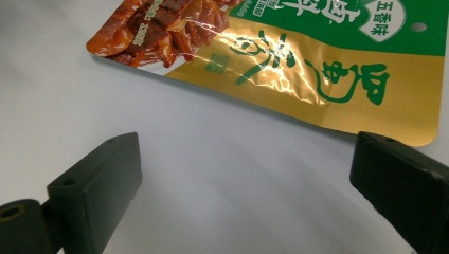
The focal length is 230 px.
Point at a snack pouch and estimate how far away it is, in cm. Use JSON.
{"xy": [334, 61], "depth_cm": 14.6}
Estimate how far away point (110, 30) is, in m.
0.175
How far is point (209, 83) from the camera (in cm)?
15.2
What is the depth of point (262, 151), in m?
0.137
